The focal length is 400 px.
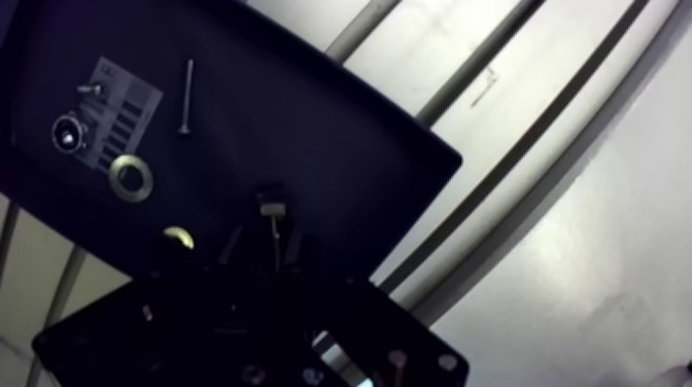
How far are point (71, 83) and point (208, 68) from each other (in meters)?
0.069

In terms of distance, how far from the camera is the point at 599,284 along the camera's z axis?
0.218 m

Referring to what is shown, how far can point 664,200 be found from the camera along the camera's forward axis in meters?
0.199

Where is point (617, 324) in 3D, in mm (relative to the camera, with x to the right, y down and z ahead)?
(213, 93, 241)

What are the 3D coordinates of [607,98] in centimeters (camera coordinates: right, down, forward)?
(15.0, -6.0, 18.0)

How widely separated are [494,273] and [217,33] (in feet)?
0.594

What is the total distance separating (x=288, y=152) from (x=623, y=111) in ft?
0.592

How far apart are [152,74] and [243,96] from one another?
0.042 m

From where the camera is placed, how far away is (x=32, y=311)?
0.198 meters

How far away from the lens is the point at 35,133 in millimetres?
149

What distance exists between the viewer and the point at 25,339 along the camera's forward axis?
208 mm

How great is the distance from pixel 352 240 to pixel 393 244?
0.030m

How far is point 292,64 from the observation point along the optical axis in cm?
15.5

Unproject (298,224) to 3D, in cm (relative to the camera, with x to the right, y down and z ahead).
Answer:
(-2.0, 1.0, 18.3)

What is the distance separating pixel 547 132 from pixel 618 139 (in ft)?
0.152

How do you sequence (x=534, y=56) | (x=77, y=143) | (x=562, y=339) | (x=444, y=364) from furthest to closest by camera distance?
(x=562, y=339) → (x=534, y=56) → (x=77, y=143) → (x=444, y=364)

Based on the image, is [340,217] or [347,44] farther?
[340,217]

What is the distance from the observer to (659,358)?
0.282m

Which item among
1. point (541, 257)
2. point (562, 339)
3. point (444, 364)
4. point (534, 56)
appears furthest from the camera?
point (562, 339)

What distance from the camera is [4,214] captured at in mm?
170

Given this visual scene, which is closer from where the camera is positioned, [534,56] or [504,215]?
[534,56]

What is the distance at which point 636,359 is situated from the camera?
271mm

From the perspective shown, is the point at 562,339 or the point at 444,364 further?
the point at 562,339
